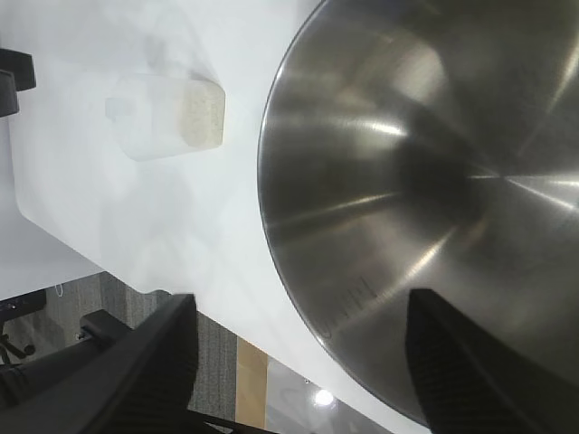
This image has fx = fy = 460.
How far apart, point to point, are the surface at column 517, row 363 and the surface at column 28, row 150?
63.5 cm
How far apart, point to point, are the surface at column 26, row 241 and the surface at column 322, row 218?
66.6 cm
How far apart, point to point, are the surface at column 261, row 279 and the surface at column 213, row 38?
16.7 cm
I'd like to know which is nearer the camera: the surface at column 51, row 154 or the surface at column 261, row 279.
the surface at column 261, row 279
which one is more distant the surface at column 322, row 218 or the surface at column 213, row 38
the surface at column 213, row 38
